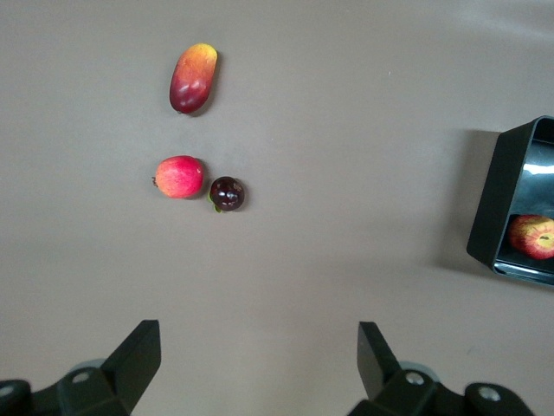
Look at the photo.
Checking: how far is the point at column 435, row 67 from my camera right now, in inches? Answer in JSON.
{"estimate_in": 22.6}
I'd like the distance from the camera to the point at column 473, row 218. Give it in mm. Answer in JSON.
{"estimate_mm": 598}
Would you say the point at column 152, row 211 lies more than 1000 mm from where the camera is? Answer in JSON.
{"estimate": false}
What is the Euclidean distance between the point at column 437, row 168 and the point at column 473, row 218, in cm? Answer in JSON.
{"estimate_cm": 11.3}
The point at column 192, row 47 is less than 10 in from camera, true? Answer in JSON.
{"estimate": false}
